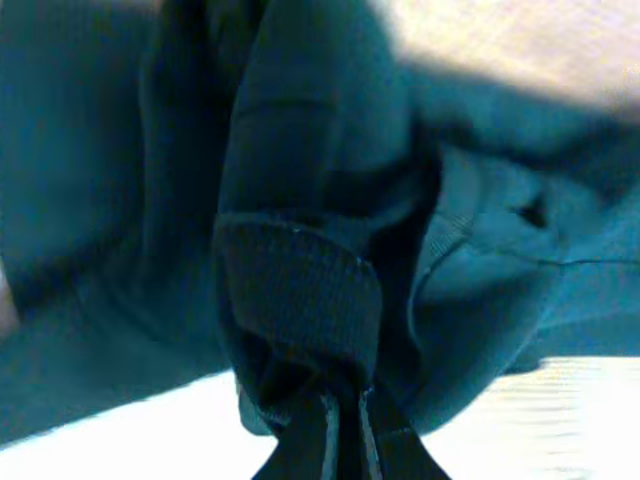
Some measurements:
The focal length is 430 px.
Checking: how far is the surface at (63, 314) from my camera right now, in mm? It's about 169 mm away.
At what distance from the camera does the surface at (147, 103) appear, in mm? 171 mm from the camera.
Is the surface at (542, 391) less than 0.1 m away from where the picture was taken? nope
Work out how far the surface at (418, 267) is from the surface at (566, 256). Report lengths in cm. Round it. Close to 9 cm.
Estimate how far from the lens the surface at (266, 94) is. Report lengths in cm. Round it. The camera is 17 cm from the surface at (266, 94).
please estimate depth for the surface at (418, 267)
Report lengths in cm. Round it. Maybe 20 cm.
